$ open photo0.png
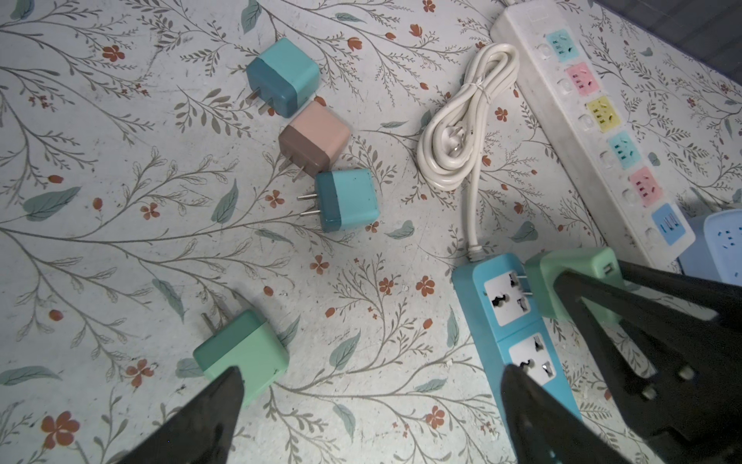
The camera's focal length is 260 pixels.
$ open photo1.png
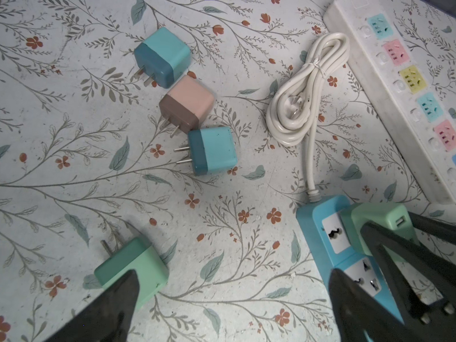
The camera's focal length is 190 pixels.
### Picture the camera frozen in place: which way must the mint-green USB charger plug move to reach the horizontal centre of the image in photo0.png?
Left.

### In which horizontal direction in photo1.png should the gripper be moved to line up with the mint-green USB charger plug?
Left.

